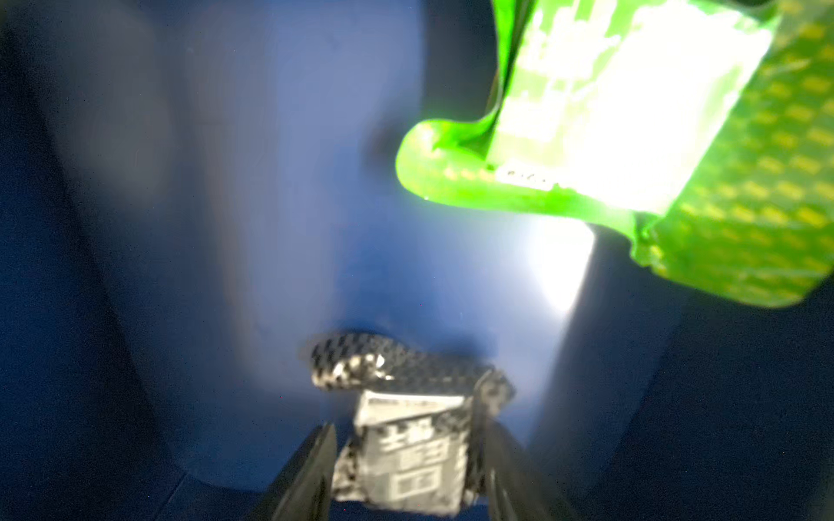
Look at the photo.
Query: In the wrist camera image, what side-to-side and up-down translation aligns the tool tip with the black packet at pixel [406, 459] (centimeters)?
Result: 0.2 cm left / 0.2 cm down
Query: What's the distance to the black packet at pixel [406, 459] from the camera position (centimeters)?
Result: About 8.9 cm
